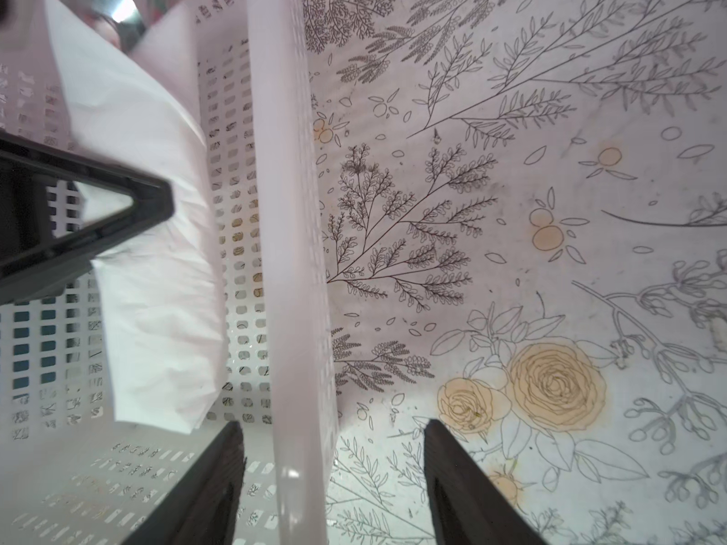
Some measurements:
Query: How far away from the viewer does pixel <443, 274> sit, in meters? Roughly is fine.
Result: Close to 0.17 m.
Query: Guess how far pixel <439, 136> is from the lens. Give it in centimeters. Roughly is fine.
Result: It's roughly 18 cm from the lens.
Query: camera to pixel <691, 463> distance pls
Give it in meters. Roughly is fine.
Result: I'd estimate 0.14 m.
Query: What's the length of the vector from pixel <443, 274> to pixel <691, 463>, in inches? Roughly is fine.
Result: ~5 in
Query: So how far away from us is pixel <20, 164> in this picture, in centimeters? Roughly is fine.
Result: I'd say 9 cm.
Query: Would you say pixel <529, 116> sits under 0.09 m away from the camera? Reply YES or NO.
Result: NO
